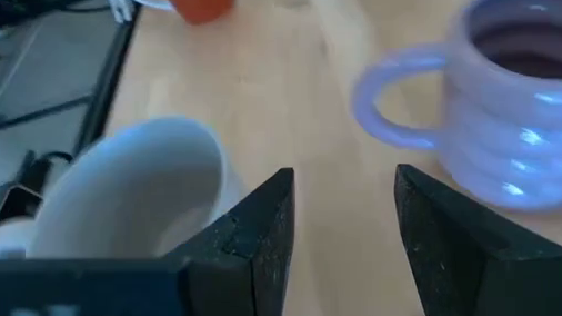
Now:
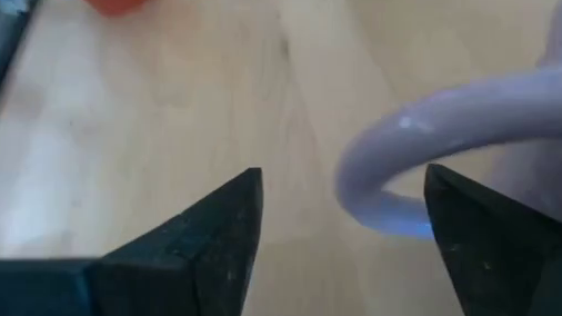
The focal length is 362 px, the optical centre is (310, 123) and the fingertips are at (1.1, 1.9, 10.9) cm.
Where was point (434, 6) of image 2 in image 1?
[426, 22]
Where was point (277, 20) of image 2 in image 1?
[318, 31]
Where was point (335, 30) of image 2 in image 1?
[359, 38]
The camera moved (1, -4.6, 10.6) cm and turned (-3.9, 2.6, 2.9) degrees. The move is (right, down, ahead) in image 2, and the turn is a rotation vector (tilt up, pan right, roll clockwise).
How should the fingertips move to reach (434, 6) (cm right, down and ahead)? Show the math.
In image 1: (426, 22)
Lens distortion: small
With the camera's turn undone = (426, 22) rotated by (3.9, -2.6, -2.9) degrees = (405, -9)
Disparity in x = 405 - 434 = -29 px
Pixels from centre = 405 - 310 = 95 px
Depth = (focal length · move right - pixels from centre · move ahead) / disparity = (362 · 1 - 95 · 10.6) / (-29) = (362 - 1007) / (-29) = -645 / (-29) = 22.2 cm
Right of the camera = (x - centre x) · depth / focal length = (434 - 310) · 22.2 / 362 = 7.6 cm
Down from the camera = (y - centre y) · depth / focal length = (6 - 123) · 22.2 / 362 = -7.2 cm
From the fingertips = (right, down, depth) - fingertips = (7.6, -7.2, 22.2) - (1.1, 1.9, 10.9) = (6.5, -9.1, 11.3) cm
Would closing now pinch that exact spot? no
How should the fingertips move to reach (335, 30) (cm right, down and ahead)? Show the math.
In image 1: (359, 38)
Lens distortion: small
With the camera's turn undone = (359, 38) rotated by (3.9, -2.6, -2.9) degrees = (338, 10)
Disparity in y = 10 - 30 = -20 px
Pixels from centre = 10 - 123 = -113 px
Depth = (focal length · move down - pixels from centre · move ahead) / disparity = (362 · (-4.6) - (-113) · 10.6) / (-20) = (-1665.2 - (-1197.8)) / (-20) = -467.4 / (-20) = 23.4 cm
Right of the camera = (x - centre x) · depth / focal length = (335 - 310) · 23.4 / 362 = 1.6 cm
Down from the camera = (y - centre y) · depth / focal length = (30 - 123) · 23.4 / 362 = -6.0 cm
From the fingertips = (right, down, depth) - fingertips = (1.6, -6.0, 23.4) - (1.1, 1.9, 10.9) = (0.5, -7.9, 12.5) cm
Would closing now pinch that exact spot? no
